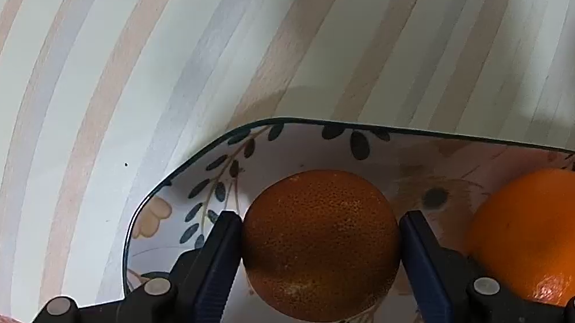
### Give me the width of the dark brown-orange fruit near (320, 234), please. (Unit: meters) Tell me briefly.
About 0.051 m, judging by the image.

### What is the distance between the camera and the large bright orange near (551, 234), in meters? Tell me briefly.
Roughly 0.104 m from the viewpoint.

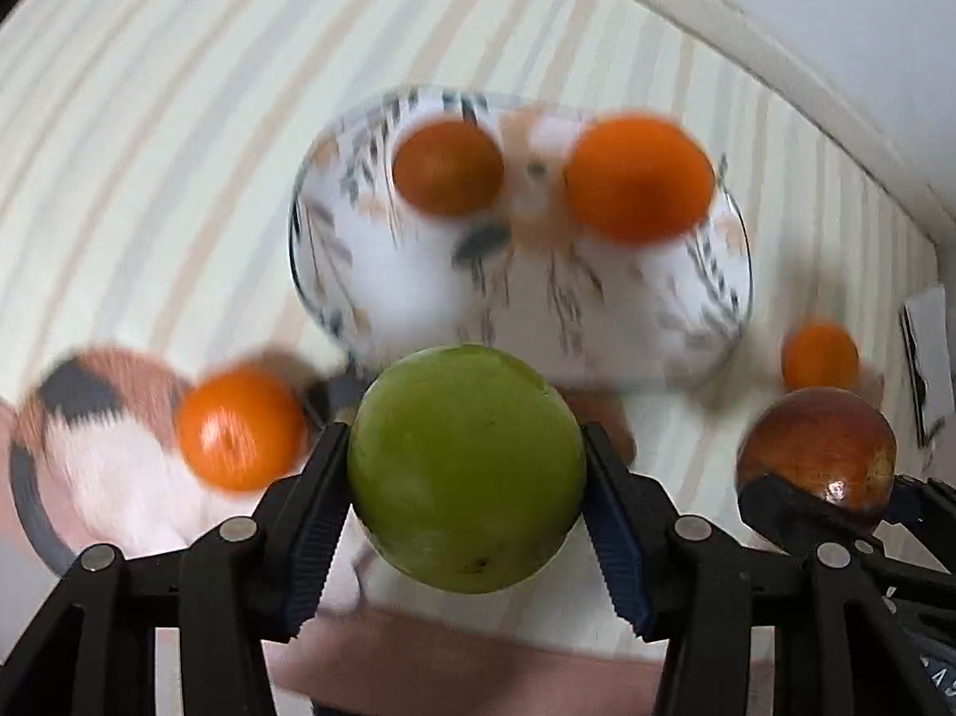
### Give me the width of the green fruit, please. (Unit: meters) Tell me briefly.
About 0.050 m, judging by the image.

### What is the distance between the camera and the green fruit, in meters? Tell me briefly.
Roughly 0.092 m from the viewpoint.

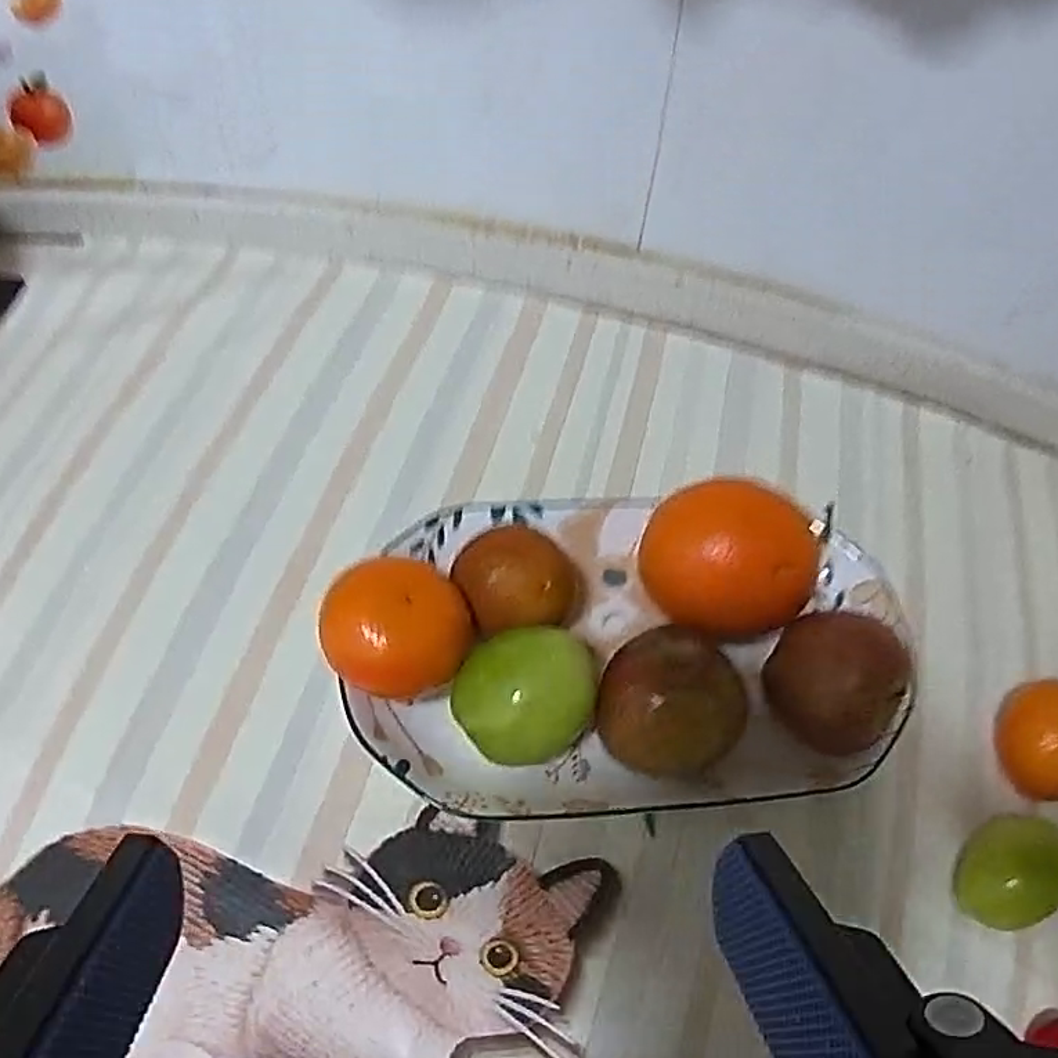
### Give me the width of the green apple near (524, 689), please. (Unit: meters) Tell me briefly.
About 0.059 m, judging by the image.

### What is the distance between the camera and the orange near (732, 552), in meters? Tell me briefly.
Roughly 0.350 m from the viewpoint.

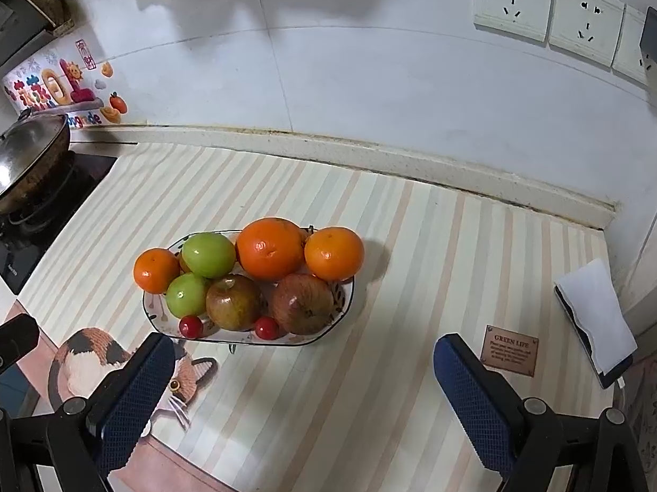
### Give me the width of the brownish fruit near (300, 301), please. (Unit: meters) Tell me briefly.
About 0.066 m, judging by the image.

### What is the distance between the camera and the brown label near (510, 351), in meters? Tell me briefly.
Roughly 0.310 m from the viewpoint.

